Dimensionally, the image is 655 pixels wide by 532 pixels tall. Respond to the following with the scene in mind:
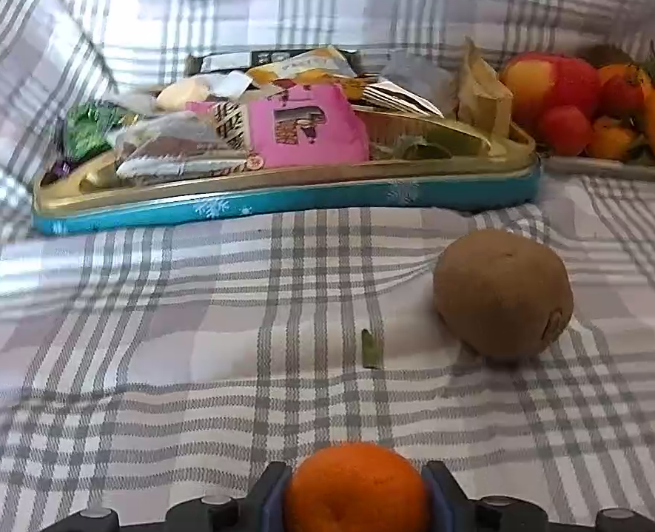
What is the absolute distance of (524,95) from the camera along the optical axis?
353mm

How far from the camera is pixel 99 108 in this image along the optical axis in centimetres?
34.8

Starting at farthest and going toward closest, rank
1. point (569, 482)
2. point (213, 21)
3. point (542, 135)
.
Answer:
1. point (213, 21)
2. point (542, 135)
3. point (569, 482)

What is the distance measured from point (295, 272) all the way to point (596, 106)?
25.8 cm

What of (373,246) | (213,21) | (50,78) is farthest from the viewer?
(213,21)

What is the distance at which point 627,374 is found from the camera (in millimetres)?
198

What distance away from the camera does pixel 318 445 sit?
17.5cm

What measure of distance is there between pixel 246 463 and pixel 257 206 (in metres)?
0.149

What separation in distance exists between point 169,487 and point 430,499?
0.087 metres

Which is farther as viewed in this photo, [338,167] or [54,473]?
[338,167]

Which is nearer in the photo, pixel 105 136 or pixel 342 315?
pixel 342 315

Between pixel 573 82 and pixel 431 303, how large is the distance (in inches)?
8.93

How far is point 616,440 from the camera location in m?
0.171

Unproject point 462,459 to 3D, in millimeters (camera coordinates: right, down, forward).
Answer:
(44, 63, 169)

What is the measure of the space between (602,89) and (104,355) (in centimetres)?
36.1

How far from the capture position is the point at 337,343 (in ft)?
0.699

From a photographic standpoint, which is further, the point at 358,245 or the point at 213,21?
the point at 213,21

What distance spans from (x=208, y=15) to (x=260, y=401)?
1.219 ft

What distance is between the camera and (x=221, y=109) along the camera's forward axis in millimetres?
322

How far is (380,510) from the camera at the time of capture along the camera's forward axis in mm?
114

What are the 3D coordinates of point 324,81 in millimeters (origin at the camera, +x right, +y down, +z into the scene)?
(-3, -128, 367)

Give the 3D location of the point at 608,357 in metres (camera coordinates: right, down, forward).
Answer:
(0.116, 0.035, 0.206)

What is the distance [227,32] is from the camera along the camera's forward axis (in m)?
0.447
